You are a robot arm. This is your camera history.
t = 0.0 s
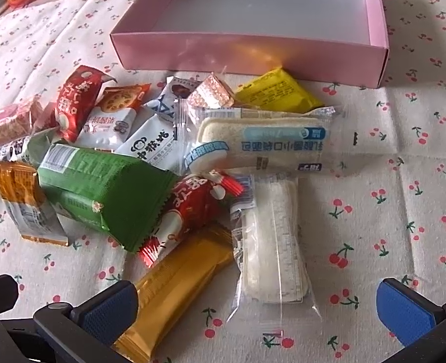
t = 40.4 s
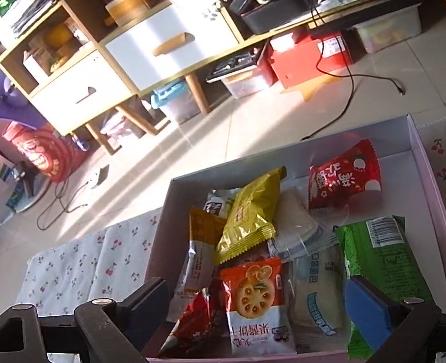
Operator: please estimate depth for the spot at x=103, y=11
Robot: around 41.2 inches
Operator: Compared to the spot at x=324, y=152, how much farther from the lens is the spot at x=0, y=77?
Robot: around 34.6 inches
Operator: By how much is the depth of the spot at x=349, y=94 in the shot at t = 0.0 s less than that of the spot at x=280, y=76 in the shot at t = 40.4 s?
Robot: 29.3 inches
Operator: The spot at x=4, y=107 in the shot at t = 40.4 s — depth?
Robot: around 48.5 inches
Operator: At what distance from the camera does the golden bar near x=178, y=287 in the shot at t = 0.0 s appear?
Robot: around 8.4 inches
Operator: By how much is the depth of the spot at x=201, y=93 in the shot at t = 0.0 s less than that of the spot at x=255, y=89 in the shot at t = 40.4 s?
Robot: 34.0 inches
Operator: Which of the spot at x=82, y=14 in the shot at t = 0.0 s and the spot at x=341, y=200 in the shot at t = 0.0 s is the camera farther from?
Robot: the spot at x=82, y=14 in the shot at t = 0.0 s
